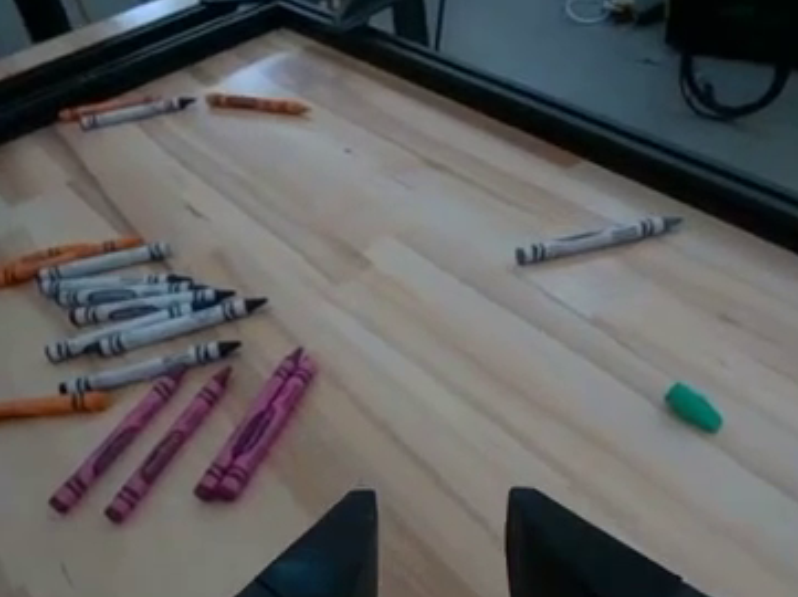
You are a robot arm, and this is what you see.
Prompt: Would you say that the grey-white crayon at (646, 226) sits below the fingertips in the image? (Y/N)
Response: N

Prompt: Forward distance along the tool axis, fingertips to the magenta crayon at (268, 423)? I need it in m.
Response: 0.20 m

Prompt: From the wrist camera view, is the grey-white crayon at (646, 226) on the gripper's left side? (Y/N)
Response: N

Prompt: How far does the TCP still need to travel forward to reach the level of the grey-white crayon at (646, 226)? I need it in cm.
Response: 30 cm

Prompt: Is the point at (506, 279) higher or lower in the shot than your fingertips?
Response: higher

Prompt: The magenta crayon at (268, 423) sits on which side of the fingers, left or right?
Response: left

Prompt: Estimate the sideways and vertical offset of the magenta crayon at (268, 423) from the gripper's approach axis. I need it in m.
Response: 0.06 m left; 0.07 m down

